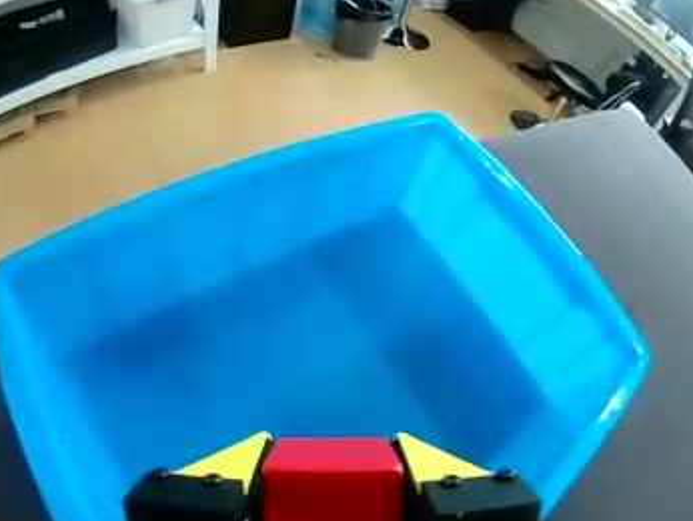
- Would pixel x=667, y=313 be farther from the viewpoint than pixel x=571, y=487?
= yes
- Tell me the distance between the camera and pixel x=167, y=145. (in centimeters) Roughly is fine.
= 122
- Looking at this photo, what's the depth of pixel x=567, y=95 (centimeters)? Roughly is fine.
= 150
- Measure the straight-line distance from pixel x=167, y=145 to pixel x=25, y=319. (in centimeters) Roughly is fine.
= 126
- Pixel x=667, y=313 is how far from pixel x=447, y=69 (centimeters)? Roughly is fine.
= 195
- camera distance: pixel x=25, y=319 less than pixel x=447, y=69?
= yes
- Please verify whether the lens is less than 30 cm from pixel x=549, y=281.
= yes
